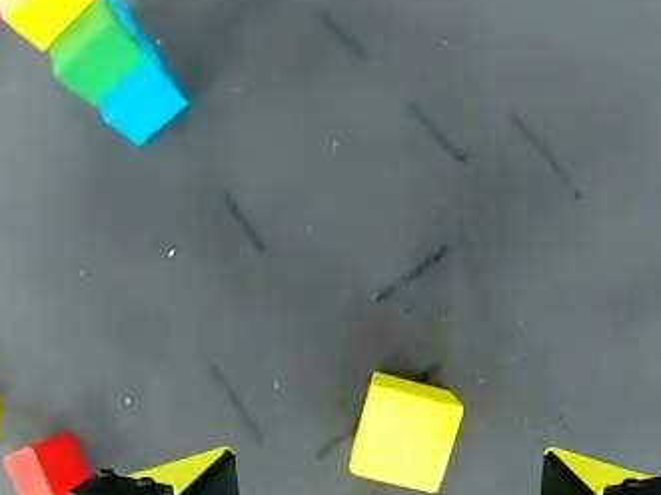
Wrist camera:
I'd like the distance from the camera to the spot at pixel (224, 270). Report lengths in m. 0.168 metres.
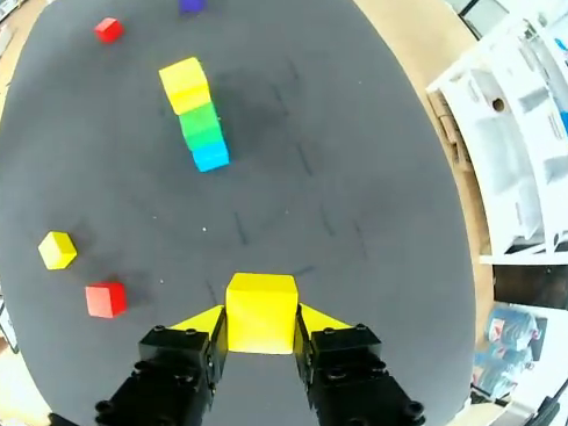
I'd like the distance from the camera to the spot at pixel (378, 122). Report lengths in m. 0.276 metres.
